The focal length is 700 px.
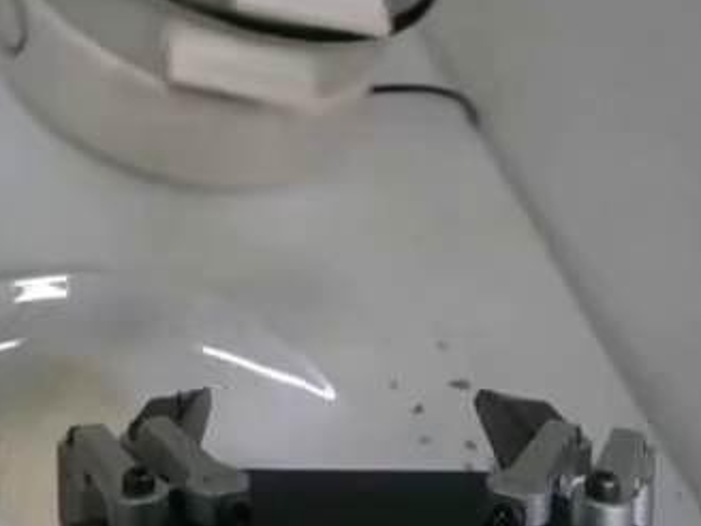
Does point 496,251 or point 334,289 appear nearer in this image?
point 334,289

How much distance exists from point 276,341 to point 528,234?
0.245 metres

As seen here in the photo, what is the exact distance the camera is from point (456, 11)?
0.688 metres

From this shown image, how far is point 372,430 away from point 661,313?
0.265 m

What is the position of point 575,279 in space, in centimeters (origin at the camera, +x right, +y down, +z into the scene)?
(17.5, 1.2, 55.8)

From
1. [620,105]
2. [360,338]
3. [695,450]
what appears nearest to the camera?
[360,338]

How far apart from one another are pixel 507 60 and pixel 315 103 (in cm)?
29.1

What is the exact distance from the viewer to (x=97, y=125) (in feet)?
1.414

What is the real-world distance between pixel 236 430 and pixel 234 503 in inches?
9.42

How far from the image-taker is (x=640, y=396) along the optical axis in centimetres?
51.9

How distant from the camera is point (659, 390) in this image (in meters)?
0.525

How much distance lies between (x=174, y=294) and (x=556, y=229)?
0.327 metres

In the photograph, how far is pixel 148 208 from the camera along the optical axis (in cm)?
43.9

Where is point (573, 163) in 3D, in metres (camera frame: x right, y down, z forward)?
(0.186, -0.084, 0.596)

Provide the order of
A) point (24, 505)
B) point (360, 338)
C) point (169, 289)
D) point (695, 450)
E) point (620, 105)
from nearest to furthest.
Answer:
1. point (24, 505)
2. point (169, 289)
3. point (360, 338)
4. point (695, 450)
5. point (620, 105)

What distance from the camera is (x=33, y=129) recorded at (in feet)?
1.430

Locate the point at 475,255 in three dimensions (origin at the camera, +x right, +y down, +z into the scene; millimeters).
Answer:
(92, -6, 529)

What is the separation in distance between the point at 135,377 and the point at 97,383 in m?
0.020

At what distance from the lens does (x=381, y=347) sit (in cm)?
45.1

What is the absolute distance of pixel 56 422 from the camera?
0.344 meters

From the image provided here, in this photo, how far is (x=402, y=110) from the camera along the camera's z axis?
1.927ft

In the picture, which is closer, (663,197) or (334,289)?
(334,289)

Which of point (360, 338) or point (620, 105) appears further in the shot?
point (620, 105)
